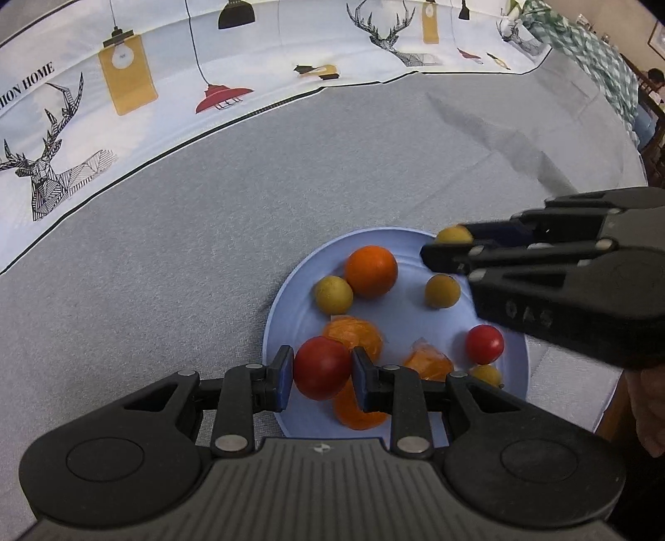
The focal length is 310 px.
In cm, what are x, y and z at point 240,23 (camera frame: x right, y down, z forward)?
(-12.1, -36.5, 32.1)

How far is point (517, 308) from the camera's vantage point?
0.314 feet

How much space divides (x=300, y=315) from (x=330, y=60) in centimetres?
41.5

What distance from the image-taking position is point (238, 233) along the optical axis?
250mm

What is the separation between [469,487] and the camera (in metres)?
0.044

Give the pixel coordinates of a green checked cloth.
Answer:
(582, 46)

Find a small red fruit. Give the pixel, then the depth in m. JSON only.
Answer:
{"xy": [484, 343], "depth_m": 0.202}

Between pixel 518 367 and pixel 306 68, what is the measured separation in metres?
0.461

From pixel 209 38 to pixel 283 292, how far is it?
0.385 m

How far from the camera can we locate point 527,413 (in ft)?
0.207

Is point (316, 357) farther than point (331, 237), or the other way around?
point (331, 237)

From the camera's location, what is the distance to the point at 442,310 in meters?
0.236

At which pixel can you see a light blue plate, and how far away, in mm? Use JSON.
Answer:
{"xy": [287, 291], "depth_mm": 207}

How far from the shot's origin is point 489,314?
0.362 feet

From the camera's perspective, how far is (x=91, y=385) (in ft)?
0.573

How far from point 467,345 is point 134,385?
0.818 feet

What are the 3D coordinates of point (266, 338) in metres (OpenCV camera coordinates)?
(-0.036, 0.037, 0.186)

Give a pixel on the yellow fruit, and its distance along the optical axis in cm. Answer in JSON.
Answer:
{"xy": [453, 234], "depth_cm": 16.9}

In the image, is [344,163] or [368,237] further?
[344,163]

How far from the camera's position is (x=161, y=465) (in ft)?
0.158

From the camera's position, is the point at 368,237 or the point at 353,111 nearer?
the point at 368,237
